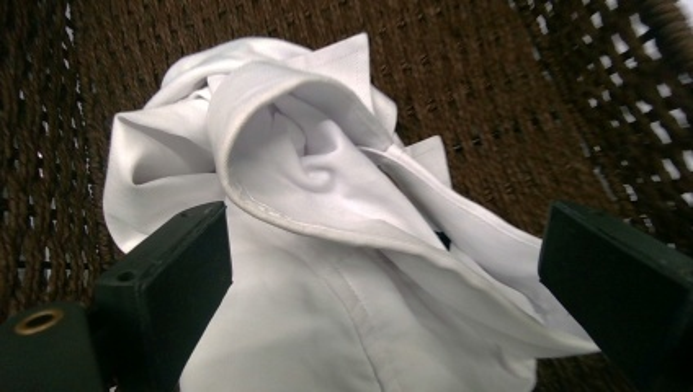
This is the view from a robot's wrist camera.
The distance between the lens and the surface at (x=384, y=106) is 176 mm.
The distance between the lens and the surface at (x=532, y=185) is 166 mm.
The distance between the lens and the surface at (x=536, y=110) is 173 mm.
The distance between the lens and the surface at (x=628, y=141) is 149 mm.
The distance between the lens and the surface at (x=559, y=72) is 174 mm.
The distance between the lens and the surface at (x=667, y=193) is 138 mm.
